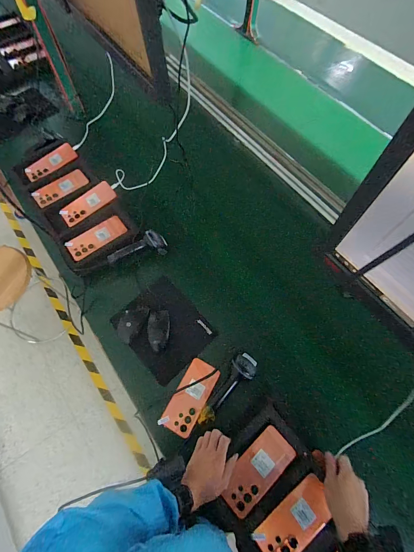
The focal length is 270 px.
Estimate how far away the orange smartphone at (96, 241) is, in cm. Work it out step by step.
Edges: (69, 254), (123, 223)
True span across the line of sight ≈ 17.6 cm
Apparent span = sqrt((123 - 69)^2 + (254 - 223)^2) = 62 px
Distance from the camera = focal length * true span / apparent span = 270 * 17.6 / 62 = 76.6 cm
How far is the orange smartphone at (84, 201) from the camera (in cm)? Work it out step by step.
Edges: (64, 221), (112, 187)
True span across the line of sight ≈ 17.6 cm
Apparent span = sqrt((112 - 64)^2 + (221 - 187)^2) = 59 px
Distance from the camera = focal length * true span / apparent span = 270 * 17.6 / 59 = 80.5 cm
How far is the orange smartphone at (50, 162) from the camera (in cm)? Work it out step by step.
Edges: (27, 177), (73, 148)
True span across the line of sight ≈ 17.6 cm
Apparent span = sqrt((73 - 27)^2 + (177 - 148)^2) = 54 px
Distance from the camera = focal length * true span / apparent span = 270 * 17.6 / 54 = 88.0 cm
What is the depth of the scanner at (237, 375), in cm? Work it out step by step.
Edges: (246, 352), (202, 424)
True span across the line of sight ≈ 19.8 cm
Apparent span = sqrt((246 - 202)^2 + (424 - 352)^2) = 84 px
Distance from the camera = focal length * true span / apparent span = 270 * 19.8 / 84 = 63.6 cm
